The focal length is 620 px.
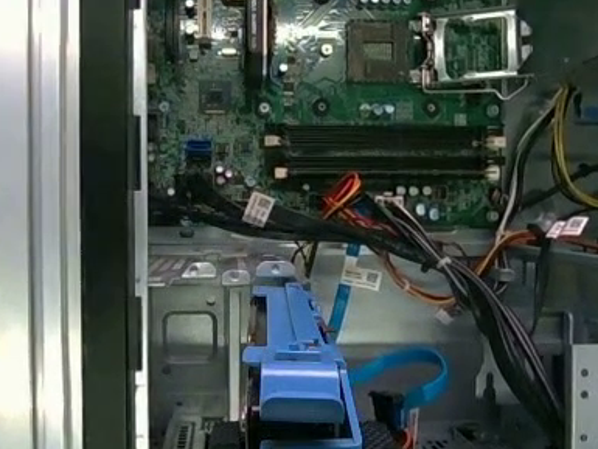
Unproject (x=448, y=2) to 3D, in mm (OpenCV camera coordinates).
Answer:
(101, -151, 422)

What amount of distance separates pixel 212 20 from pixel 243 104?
0.058 m

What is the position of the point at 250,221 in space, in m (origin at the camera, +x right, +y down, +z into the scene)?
(-0.027, -0.002, 0.347)

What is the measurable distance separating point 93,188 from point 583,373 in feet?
0.765

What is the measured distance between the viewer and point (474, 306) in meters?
0.362

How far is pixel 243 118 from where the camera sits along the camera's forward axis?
40.9 cm

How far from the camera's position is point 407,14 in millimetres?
420

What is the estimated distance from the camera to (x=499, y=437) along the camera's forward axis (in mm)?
442

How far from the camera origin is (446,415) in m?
0.454

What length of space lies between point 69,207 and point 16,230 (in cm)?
4.0

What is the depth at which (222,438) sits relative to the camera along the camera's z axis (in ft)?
0.465

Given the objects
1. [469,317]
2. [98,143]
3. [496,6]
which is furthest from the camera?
[469,317]

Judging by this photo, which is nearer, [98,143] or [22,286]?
[98,143]

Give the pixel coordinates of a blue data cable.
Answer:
[431,384]

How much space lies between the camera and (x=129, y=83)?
247 mm

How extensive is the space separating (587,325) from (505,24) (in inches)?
7.86

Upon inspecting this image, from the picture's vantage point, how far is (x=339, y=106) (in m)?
0.418

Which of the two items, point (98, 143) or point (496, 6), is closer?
point (98, 143)
